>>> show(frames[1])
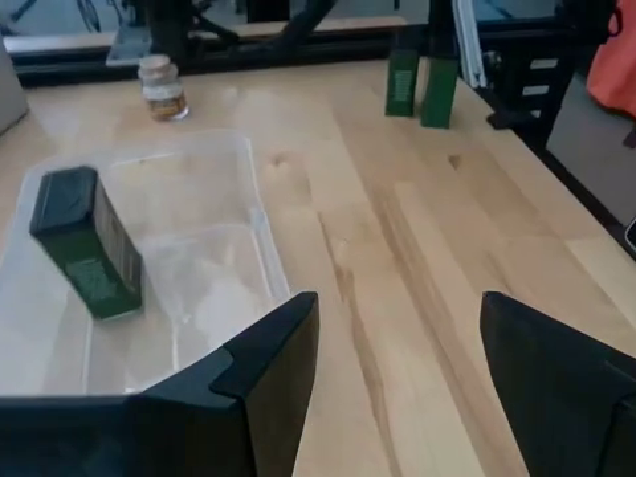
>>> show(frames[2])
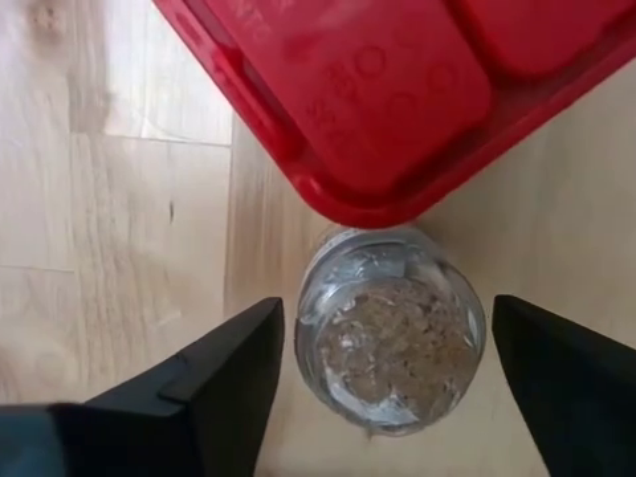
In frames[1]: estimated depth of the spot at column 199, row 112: 0.507 meters
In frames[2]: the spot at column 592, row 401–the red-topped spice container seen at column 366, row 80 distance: 0.062 meters
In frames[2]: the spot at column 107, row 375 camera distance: 0.142 meters
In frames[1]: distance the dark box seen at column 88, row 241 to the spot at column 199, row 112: 0.295 meters
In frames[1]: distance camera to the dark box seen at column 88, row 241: 0.252 meters
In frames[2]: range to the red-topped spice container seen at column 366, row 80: 0.044 meters
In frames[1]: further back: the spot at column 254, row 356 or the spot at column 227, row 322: the spot at column 227, row 322
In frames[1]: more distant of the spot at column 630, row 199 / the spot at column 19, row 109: the spot at column 630, row 199
